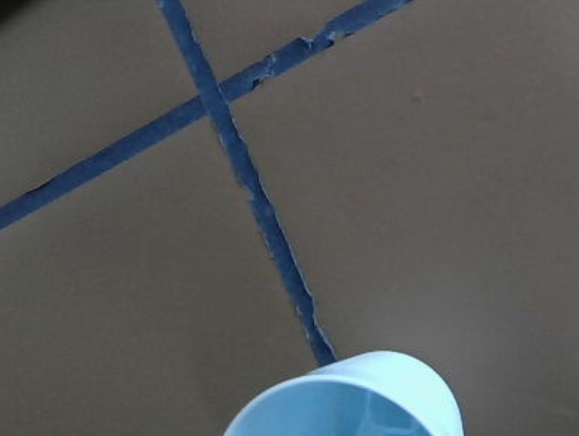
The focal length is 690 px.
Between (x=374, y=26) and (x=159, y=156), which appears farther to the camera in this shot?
(x=159, y=156)

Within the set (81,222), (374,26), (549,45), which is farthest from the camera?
(81,222)

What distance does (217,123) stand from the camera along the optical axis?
0.990 feet

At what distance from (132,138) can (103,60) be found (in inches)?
1.53

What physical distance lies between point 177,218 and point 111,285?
4.5cm

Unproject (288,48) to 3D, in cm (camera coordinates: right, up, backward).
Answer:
(-0.1, 7.2, -29.0)

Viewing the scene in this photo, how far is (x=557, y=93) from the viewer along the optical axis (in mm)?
253

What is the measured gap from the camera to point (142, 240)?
31.6 centimetres

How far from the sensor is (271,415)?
0.230 metres

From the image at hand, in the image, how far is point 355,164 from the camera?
281 mm

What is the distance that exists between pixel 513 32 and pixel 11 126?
0.234m

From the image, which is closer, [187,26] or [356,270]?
[356,270]

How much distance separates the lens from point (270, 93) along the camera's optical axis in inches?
11.54

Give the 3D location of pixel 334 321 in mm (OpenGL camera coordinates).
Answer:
(19, -42, -286)

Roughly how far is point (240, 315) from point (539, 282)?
0.124 metres

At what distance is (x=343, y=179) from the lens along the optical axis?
0.930 feet

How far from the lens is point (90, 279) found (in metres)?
0.326

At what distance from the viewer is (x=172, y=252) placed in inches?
12.24

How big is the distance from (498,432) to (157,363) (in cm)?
14.8

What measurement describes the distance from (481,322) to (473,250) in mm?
28

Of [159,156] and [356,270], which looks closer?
[356,270]

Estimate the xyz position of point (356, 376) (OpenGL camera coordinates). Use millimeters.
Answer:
(20, -46, -205)

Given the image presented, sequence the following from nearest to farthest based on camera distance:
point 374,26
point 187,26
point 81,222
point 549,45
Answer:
point 549,45 → point 374,26 → point 187,26 → point 81,222
